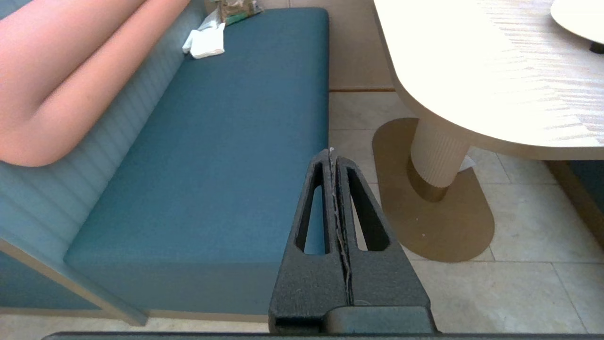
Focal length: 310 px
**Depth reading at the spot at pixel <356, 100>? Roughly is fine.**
1708mm, roughly.

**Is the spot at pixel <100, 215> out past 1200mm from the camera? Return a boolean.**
False

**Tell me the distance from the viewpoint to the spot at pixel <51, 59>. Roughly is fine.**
Approximately 581mm.

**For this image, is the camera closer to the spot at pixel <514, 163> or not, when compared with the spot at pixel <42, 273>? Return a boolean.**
False

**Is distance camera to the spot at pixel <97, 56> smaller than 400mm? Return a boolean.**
False

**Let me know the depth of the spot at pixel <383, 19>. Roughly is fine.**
Somewhere near 545mm.

